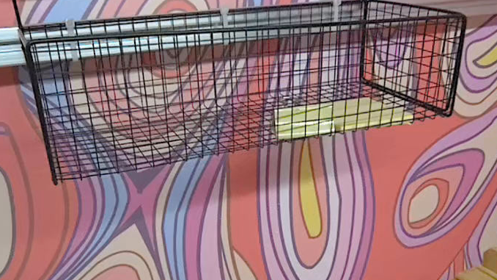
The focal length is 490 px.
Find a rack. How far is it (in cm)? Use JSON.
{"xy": [169, 86], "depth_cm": 54.1}
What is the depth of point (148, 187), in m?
0.568
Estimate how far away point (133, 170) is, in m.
0.555
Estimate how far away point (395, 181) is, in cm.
72.4
